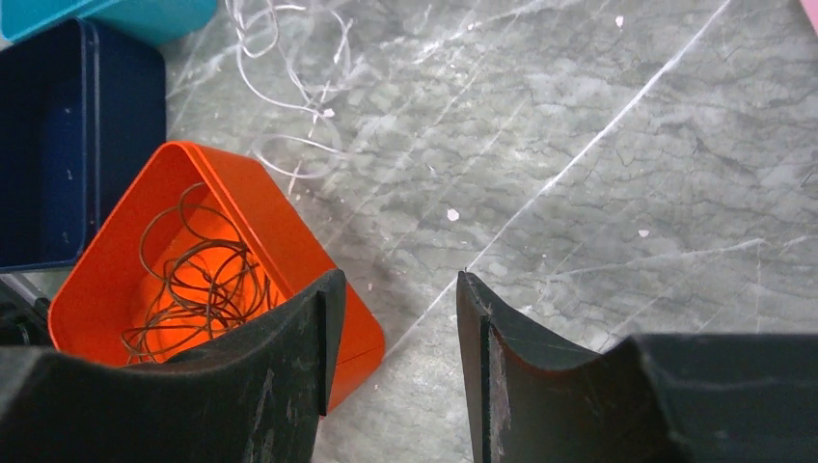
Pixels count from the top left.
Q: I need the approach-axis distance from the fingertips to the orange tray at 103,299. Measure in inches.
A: 3.3 inches
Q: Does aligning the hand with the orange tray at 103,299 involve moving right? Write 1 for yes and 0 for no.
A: 0
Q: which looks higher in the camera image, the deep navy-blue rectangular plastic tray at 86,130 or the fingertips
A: the deep navy-blue rectangular plastic tray at 86,130
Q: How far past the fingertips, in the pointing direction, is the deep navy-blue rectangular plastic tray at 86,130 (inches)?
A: 6.1 inches
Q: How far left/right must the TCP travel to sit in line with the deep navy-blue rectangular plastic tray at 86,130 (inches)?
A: 8.9 inches left
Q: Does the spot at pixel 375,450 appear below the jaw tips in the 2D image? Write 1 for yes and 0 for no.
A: 1
